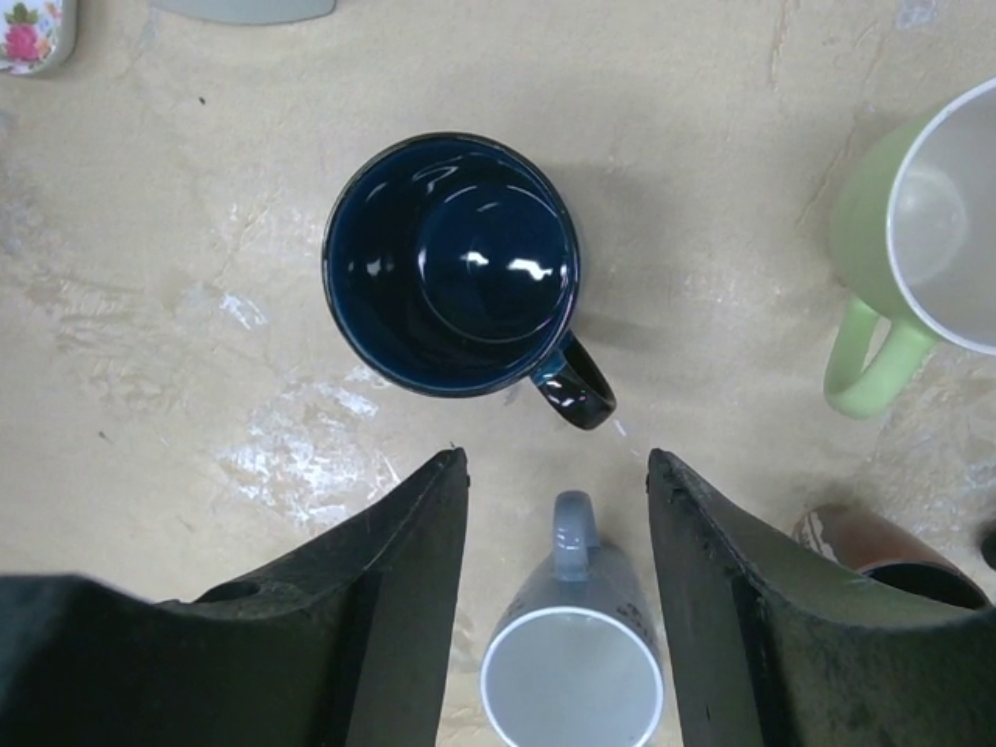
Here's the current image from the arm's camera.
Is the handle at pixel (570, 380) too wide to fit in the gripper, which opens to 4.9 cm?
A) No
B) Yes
A

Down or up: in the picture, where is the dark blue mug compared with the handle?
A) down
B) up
B

